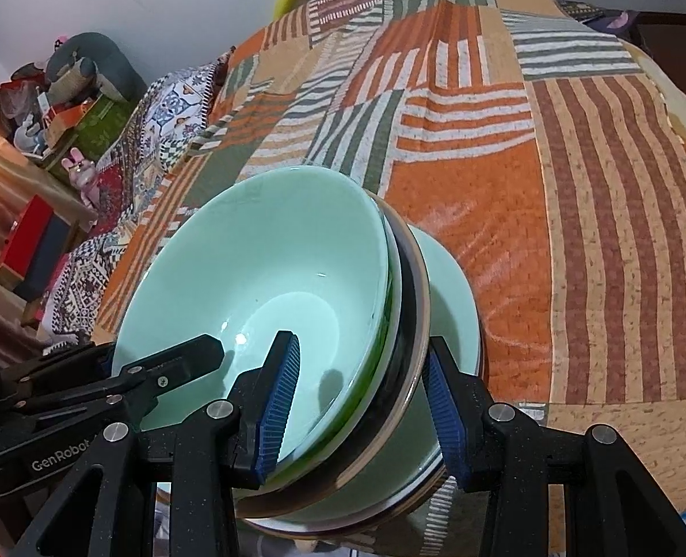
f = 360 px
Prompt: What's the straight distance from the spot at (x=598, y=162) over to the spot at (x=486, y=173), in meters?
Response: about 0.083 m

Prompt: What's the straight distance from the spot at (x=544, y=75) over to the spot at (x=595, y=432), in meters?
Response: about 0.321 m

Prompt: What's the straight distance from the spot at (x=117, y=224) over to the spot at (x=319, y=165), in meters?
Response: about 0.740 m

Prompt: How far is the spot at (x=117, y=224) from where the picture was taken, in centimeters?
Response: about 77.8 cm

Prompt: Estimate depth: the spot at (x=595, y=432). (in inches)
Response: about 2.5 in

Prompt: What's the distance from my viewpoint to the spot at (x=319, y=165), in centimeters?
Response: about 30.0 cm

